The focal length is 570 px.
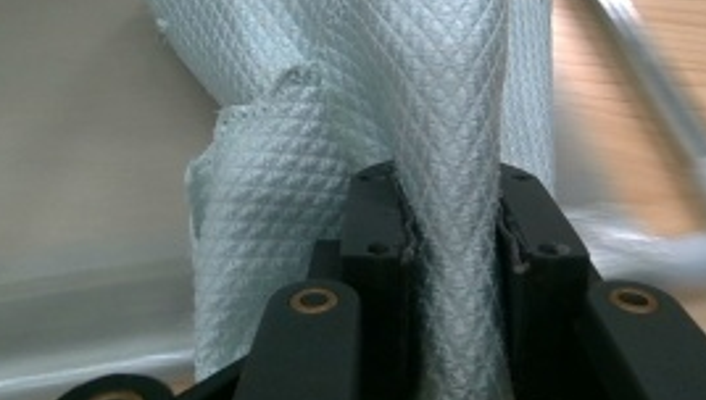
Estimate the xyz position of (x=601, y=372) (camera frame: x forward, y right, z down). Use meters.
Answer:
(0.062, 0.028, 0.019)

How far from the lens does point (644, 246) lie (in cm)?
12.7

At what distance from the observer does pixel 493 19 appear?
0.092 m

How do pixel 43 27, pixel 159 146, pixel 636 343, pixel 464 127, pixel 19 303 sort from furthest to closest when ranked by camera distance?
pixel 43 27, pixel 159 146, pixel 19 303, pixel 464 127, pixel 636 343

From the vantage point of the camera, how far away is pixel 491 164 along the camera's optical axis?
0.287 feet

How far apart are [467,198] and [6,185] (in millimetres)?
110

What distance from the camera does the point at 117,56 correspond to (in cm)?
16.1

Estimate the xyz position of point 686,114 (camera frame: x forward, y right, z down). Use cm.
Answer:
(15.0, 9.2, -2.4)

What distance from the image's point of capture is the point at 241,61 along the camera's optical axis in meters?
0.128

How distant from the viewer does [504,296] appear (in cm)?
8.0

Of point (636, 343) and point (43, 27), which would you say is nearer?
point (636, 343)

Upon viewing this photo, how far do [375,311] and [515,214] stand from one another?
0.084ft

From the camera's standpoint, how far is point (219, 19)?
0.132 metres

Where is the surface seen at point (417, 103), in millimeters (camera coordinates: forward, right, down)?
(89, 10, -15)

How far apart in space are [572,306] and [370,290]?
2.6 cm

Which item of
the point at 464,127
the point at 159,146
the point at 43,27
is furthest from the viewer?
the point at 43,27

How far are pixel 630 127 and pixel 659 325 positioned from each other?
98 millimetres

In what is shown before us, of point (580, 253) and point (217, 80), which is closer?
point (580, 253)

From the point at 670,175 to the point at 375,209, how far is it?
93mm

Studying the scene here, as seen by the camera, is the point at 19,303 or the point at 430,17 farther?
the point at 19,303

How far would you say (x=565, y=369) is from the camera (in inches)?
2.93

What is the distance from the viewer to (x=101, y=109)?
150mm

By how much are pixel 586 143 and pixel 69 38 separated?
145 mm
